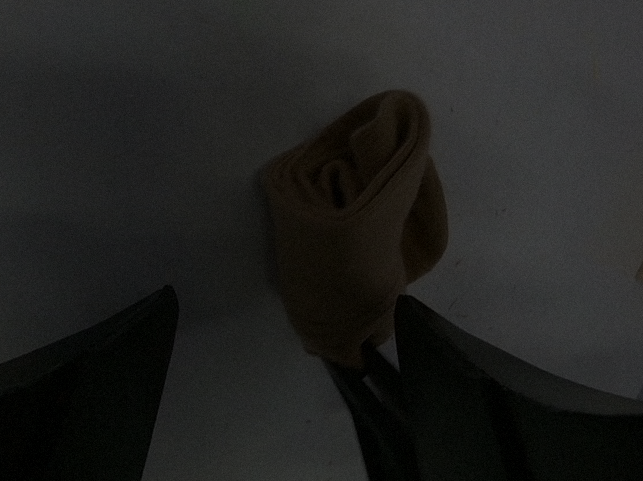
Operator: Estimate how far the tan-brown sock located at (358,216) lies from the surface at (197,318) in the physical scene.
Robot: 7.4 cm.
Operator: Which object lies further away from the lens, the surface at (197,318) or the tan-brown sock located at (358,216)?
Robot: The surface at (197,318).
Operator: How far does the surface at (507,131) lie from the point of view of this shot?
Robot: 23.8 cm.
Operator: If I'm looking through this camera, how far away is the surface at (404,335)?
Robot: 13.7 cm.
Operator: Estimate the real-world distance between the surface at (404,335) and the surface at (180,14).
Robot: 11.4 cm.
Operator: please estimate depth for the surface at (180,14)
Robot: 12.9 cm.
